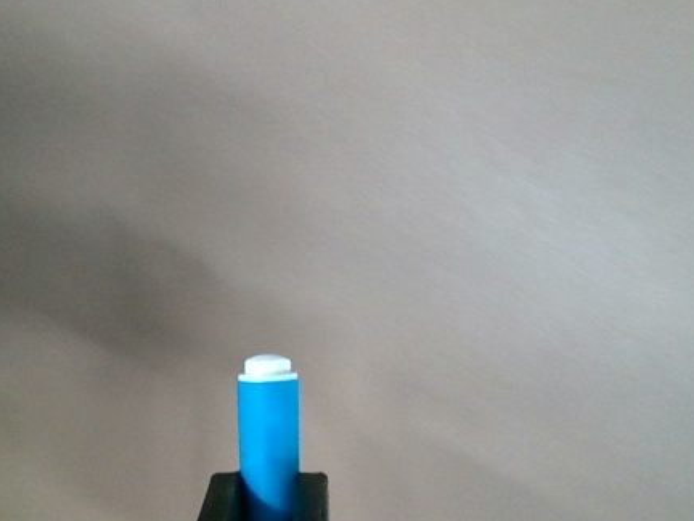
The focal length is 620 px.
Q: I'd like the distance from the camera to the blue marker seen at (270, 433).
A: Estimated at 144 mm.
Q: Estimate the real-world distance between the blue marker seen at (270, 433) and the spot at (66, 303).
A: 152 mm or so.
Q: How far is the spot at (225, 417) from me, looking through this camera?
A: 268 mm.
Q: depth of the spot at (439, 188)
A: The spot at (439, 188) sits about 256 mm away.
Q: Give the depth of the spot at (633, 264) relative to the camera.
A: 265 mm or so.
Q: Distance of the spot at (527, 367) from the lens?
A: 270 mm or so.
